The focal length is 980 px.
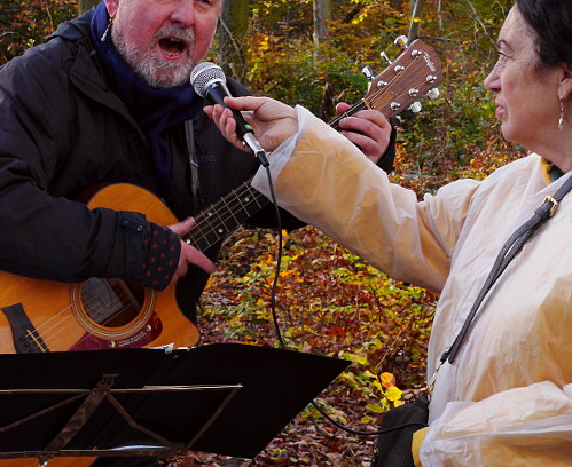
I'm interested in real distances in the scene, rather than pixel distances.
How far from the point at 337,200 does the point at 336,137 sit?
186 millimetres

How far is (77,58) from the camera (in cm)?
310

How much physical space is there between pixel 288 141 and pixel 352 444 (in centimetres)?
384

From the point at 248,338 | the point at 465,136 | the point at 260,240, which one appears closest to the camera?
the point at 248,338

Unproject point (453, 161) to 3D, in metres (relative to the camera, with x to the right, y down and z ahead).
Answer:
(2.18, -0.93, 12.84)

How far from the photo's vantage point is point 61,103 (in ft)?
9.93

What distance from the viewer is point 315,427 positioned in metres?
6.37

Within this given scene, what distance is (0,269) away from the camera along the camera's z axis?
9.63 ft

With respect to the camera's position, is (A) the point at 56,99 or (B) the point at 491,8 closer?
(A) the point at 56,99

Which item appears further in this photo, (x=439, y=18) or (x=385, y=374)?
(x=439, y=18)

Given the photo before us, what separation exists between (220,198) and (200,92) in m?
0.50

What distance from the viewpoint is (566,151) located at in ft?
8.60

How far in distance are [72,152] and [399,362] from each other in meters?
4.19

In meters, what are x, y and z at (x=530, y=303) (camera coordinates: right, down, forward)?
(0.59, 0.17, 2.39)

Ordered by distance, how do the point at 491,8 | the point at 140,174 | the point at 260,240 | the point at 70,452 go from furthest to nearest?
the point at 491,8 > the point at 260,240 > the point at 140,174 > the point at 70,452

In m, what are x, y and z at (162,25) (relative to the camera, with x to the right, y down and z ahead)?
(-0.39, -0.66, 3.10)

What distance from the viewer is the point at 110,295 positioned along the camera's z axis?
3.20m

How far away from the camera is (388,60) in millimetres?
3669

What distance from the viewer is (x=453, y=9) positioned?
2728cm

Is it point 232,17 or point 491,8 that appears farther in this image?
point 491,8

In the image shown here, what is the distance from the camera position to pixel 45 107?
2.98 metres

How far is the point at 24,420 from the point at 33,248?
62 cm

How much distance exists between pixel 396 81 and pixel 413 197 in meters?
0.72
